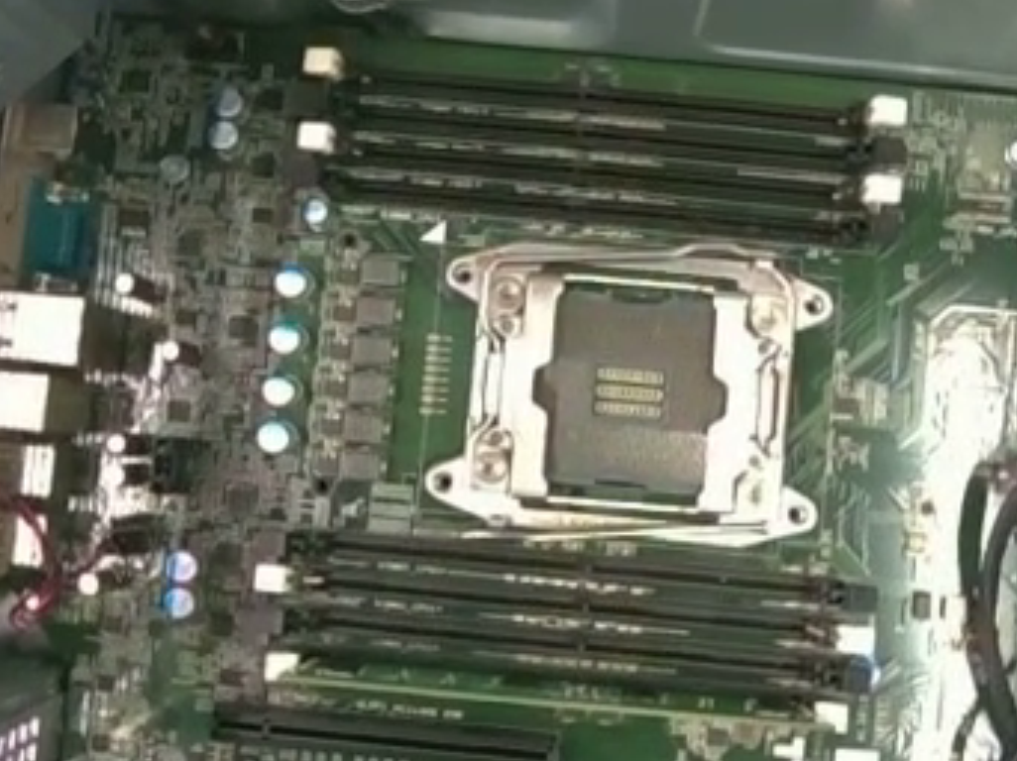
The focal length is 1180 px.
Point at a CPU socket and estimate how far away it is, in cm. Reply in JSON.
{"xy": [625, 367], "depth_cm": 31.4}
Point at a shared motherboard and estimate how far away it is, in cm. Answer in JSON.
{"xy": [515, 420], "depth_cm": 31.1}
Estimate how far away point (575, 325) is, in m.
0.31
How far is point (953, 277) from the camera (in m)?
0.32
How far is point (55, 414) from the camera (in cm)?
29.8
